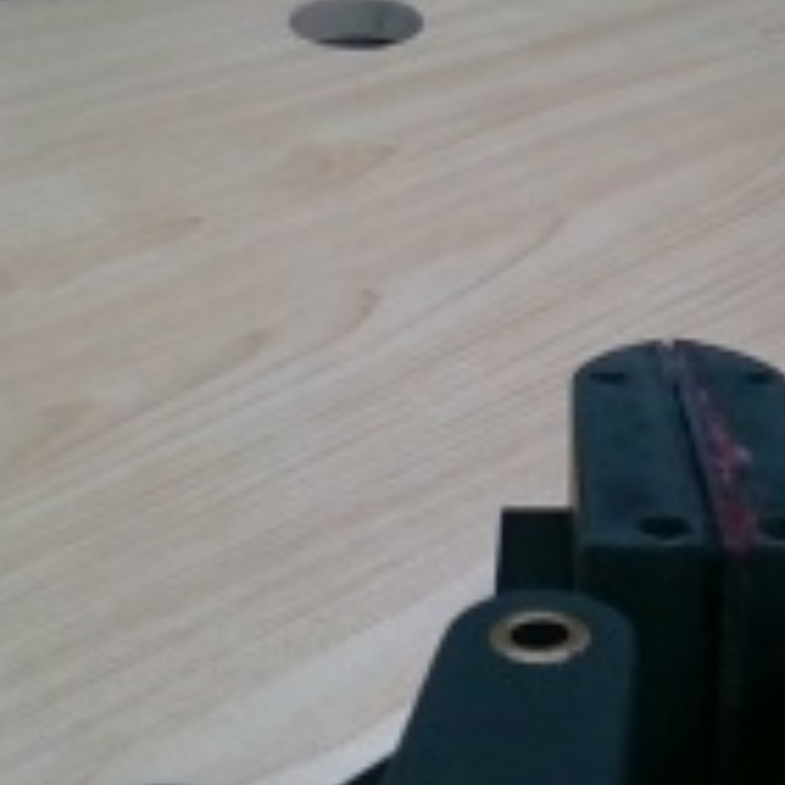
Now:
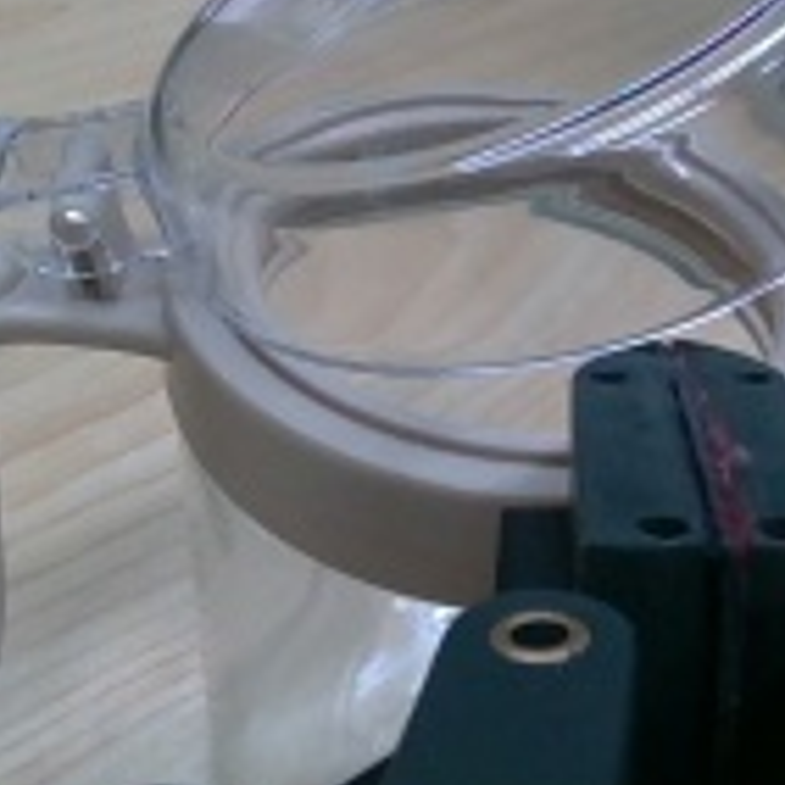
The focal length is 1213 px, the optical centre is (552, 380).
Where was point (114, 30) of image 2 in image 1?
[441, 179]
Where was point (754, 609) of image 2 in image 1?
on the gripper
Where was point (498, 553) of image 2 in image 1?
on the gripper
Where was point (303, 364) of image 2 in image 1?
out of view
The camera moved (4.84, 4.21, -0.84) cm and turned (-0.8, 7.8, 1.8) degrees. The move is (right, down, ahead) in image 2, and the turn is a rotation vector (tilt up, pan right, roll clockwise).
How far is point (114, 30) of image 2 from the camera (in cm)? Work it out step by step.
Same point in image 1: (441, 179)
Lens distortion: small
Corrected for the turn = (441, 179) rotated by (0.8, -7.8, -1.8) degrees = (264, 163)
Disparity in x = 264 - 114 = 150 px
Pixels from centre = 264 - 552 = -288 px
Depth = (focal length * move right - pixels from centre * move ahead) / disparity = (1213 * 4.84 - (-288) * (-0.84)) / 150 = (5870.92 - 241.92) / 150 = 5629 / 150 = 37.5 cm
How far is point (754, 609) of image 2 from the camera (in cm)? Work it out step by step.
Same point in image 1: it moves with the camera, so can't triangulate
Estimated depth ~ 7.7 cm
